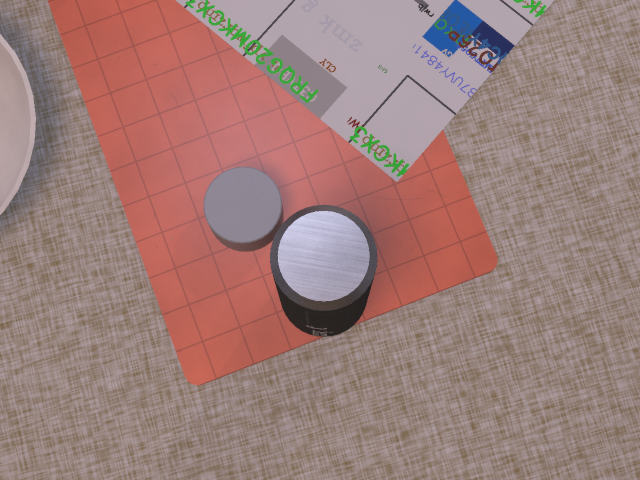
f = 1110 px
What is the direct line distance between the cylinder @ (243, 208) and the can @ (323, 269)? A rough figure will do. Reply in plain English. Answer: The segment joining the cylinder @ (243, 208) and the can @ (323, 269) has a length of 13 centimeters.
Can you see whether the can @ (323, 269) or the point at (252, 201) is farther from the camera? Reply in plain English. Answer: Comparing the can @ (323, 269) with the point at (252, 201), the object at greater depth is the point at (252, 201).
I need to know if the point at (20, 45) is closer than 30 centimeters to the camera. Answer yes or no. Answer: No.
What is the distance between the camera and the cylinder @ (243, 208)? A rough figure will do. Reply in plain English. Answer: The cylinder @ (243, 208) appears at a camera distance of 66 centimeters.
The point at (289, 353) is how far from the camera? A rough figure will do. Reply in plain English. Answer: The point at (289, 353) is at a depth of 67 centimeters.
Distance of the point at (473, 236) from the lens? A rough figure will do. Reply in plain English. Answer: In camera coordinates, the point at (473, 236) has a depth of 68 centimeters.
how far is it the point at (289, 353) to the point at (252, 201)
A rough figure will do. Reply in plain English. Answer: The estimated distance from the point at (252, 201) to the point at (289, 353) is 10 centimeters.
